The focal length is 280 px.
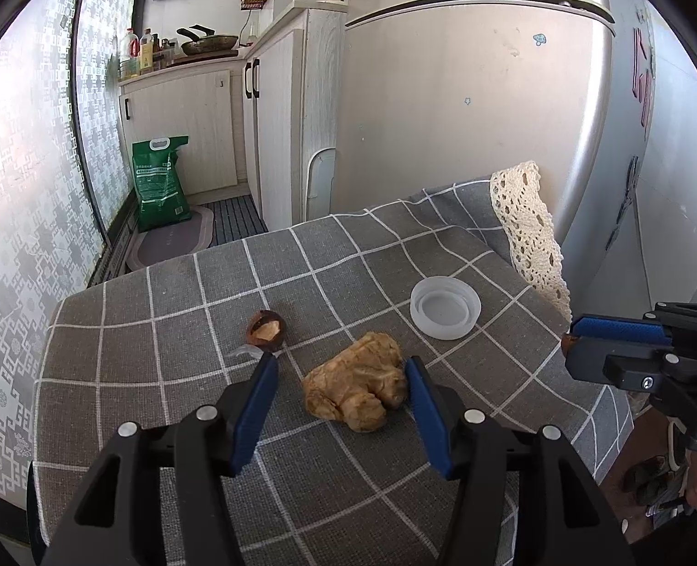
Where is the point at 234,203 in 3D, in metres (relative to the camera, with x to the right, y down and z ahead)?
(-0.545, -0.385, 1.243)

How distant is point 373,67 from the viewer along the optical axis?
0.290m

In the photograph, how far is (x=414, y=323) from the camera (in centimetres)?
15.1

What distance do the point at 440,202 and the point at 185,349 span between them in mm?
216

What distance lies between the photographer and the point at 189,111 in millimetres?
930

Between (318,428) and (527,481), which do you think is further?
(318,428)

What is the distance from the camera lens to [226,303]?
143mm

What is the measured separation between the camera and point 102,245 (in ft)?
2.229

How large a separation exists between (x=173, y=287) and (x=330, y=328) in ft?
0.306

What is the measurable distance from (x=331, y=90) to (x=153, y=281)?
17.85 inches

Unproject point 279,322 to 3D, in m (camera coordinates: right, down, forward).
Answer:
(-0.034, 0.019, 0.134)

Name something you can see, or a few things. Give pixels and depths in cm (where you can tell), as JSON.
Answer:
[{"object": "green sack", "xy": [161, 182], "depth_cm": 97.7}, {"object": "clear plastic lid", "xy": [446, 307]}, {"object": "silver fridge", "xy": [479, 123], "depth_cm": 19.1}, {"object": "grey checked tablecloth", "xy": [159, 342], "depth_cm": 11.8}]

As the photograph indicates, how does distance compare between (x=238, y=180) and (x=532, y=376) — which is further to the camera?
(x=238, y=180)

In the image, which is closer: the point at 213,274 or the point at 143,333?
the point at 143,333

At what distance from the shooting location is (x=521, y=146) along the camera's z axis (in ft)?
0.541

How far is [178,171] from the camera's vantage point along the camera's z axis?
107.7cm

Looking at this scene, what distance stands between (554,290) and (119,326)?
28.7 centimetres

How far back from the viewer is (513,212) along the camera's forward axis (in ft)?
0.543
